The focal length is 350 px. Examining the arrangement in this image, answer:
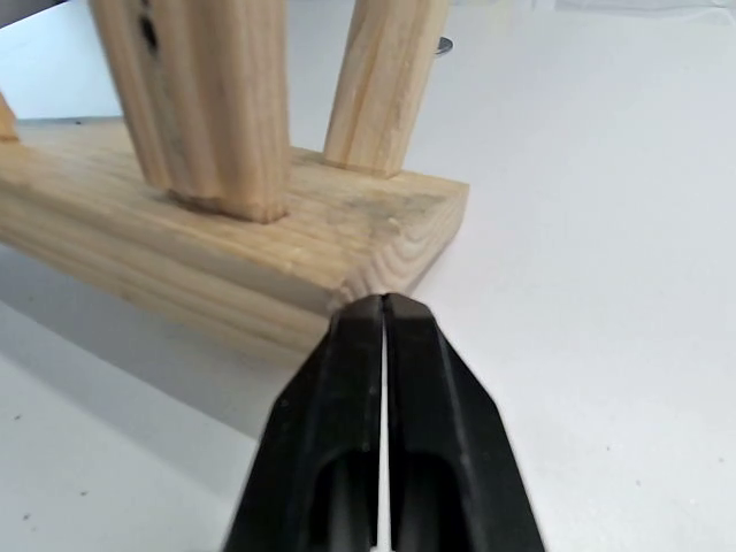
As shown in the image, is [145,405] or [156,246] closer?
[156,246]

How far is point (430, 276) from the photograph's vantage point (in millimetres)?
167

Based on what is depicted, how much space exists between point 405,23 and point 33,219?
0.535 ft

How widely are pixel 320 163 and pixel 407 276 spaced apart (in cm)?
8.2

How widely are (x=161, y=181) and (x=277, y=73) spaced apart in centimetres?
5.1

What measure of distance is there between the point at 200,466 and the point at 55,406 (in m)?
0.07

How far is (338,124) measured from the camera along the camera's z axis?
0.552 ft

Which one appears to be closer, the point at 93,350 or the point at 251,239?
the point at 251,239

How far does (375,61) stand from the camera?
151mm

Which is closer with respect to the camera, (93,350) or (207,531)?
(207,531)

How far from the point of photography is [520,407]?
0.412 feet

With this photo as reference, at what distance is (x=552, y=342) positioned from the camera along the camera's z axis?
0.463 ft

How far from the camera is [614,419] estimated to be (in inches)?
4.72

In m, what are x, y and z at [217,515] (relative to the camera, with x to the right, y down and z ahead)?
(-0.050, 0.071, 0.113)

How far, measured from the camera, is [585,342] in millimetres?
140

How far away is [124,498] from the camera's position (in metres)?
0.12

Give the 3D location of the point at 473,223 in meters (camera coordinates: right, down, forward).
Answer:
(0.054, -0.038, 0.187)

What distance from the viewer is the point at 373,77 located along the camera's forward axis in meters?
0.15

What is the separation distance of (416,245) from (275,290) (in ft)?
0.21

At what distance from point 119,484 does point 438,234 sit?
0.16m

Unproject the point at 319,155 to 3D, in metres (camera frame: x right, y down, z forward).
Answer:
(-0.028, -0.075, 0.188)
